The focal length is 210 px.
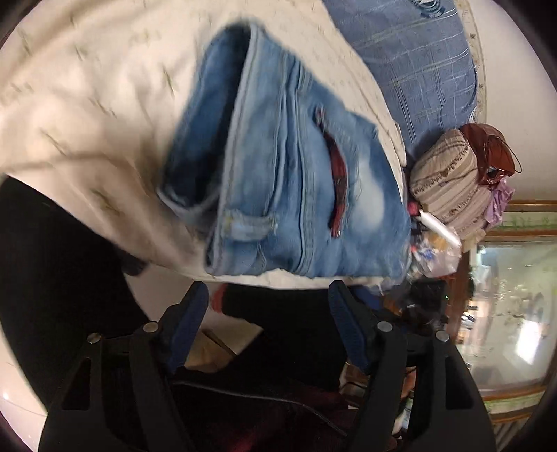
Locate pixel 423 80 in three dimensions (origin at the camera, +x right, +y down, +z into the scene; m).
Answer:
(0.461, -0.435, 0.392)

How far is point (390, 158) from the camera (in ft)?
1.446

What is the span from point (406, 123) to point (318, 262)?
2.229 ft

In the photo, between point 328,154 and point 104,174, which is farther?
point 328,154

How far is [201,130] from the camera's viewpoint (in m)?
0.121

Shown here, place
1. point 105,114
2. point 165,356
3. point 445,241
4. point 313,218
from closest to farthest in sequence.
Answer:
point 165,356, point 105,114, point 313,218, point 445,241

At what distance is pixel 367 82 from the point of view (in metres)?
0.388

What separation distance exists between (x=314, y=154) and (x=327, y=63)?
9.15 inches

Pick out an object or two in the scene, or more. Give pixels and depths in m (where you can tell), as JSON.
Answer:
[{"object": "cream leaf-print blanket", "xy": [87, 104]}, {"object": "reddish-brown bag", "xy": [487, 149]}, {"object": "blue striped cloth", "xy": [418, 69]}, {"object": "folded pants", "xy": [296, 181], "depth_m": 0.140}]

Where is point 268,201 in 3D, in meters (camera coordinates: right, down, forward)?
(0.000, -0.015, 0.127)

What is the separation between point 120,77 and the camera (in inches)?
3.39

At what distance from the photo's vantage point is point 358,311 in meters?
0.081

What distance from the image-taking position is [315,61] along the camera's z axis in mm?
228

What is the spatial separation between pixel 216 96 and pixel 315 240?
128 millimetres

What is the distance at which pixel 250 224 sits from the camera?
0.394 feet

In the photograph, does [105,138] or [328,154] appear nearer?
[105,138]

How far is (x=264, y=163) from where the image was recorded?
0.122m
